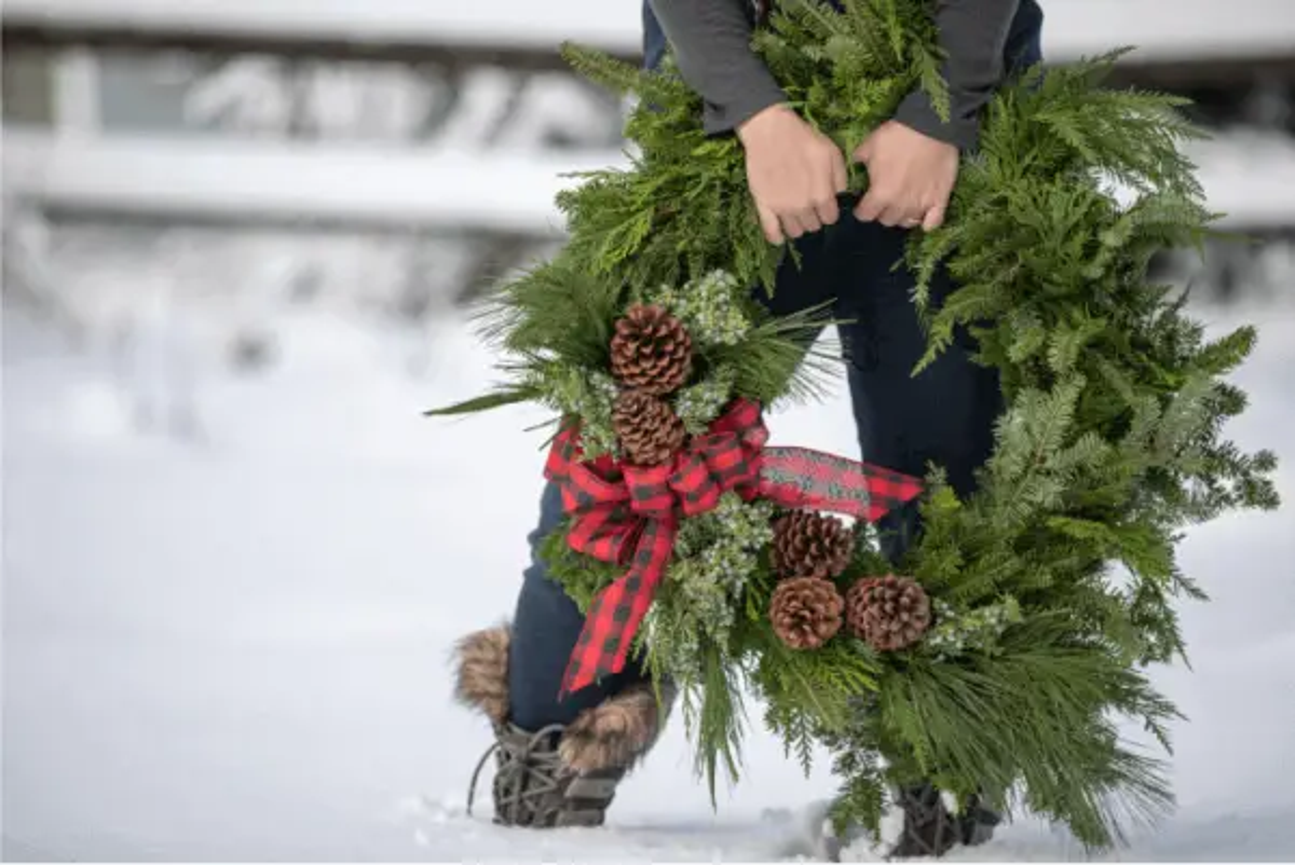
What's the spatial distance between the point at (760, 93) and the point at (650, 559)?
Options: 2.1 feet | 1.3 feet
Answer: 1.3 feet
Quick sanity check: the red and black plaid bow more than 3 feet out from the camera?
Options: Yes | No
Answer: Yes
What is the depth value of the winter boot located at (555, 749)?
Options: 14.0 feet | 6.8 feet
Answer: 6.8 feet
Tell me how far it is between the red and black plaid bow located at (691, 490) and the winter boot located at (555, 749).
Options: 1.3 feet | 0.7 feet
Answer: 1.3 feet
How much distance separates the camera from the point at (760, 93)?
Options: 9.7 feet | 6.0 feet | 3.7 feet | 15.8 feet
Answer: 6.0 feet
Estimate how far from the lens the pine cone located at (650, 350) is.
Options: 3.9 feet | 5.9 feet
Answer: 5.9 feet
